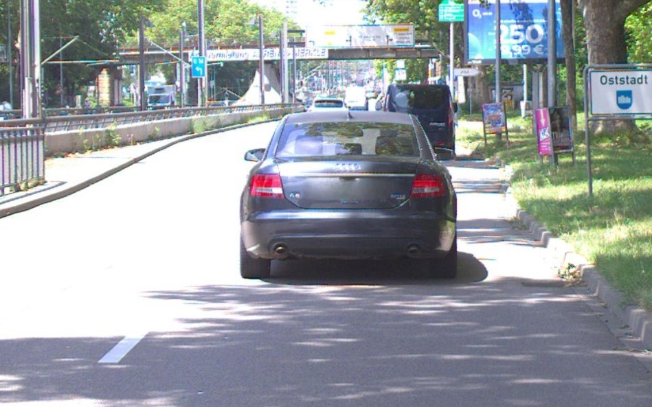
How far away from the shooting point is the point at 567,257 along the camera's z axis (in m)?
21.8

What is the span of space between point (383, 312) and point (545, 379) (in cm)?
387

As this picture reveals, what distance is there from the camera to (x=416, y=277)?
752 inches

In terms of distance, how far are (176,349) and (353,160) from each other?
5.25 metres

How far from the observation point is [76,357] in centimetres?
1336

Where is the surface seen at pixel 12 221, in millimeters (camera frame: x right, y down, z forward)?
(-3559, 200, 26902)

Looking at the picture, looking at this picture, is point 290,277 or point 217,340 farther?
point 290,277

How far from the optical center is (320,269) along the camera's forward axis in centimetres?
1986

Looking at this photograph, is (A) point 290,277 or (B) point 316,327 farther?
(A) point 290,277

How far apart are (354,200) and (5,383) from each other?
675 centimetres

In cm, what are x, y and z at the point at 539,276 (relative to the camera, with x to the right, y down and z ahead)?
(178, 61, 1953)

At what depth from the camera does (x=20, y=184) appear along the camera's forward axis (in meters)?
34.3

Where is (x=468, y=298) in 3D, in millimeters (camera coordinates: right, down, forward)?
(1050, 698, 17359)

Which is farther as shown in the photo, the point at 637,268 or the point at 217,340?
the point at 637,268

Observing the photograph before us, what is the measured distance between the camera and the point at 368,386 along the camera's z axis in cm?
1206

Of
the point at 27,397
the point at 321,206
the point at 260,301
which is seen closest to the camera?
the point at 27,397

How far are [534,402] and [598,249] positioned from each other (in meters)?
10.0

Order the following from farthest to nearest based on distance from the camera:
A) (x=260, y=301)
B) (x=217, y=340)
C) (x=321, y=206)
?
(x=321, y=206) → (x=260, y=301) → (x=217, y=340)

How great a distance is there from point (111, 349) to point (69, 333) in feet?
2.98

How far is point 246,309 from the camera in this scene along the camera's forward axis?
647 inches

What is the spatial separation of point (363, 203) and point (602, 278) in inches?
86.0

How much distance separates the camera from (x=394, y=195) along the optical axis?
61.1ft

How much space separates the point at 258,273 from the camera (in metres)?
19.6
